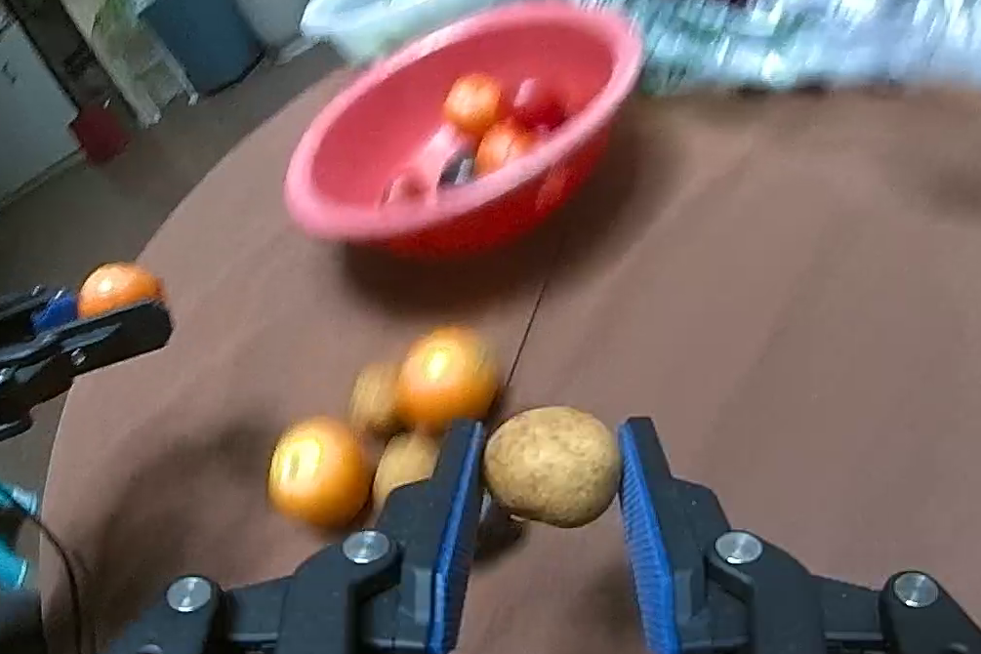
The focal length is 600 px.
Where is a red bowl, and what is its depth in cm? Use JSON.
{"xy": [380, 128], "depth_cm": 34.9}
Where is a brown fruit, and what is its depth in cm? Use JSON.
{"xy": [553, 463], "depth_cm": 10.7}
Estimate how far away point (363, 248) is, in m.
0.322
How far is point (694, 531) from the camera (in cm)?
8.1
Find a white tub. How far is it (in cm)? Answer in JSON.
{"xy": [380, 27], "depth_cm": 37.1}
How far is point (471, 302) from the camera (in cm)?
26.9
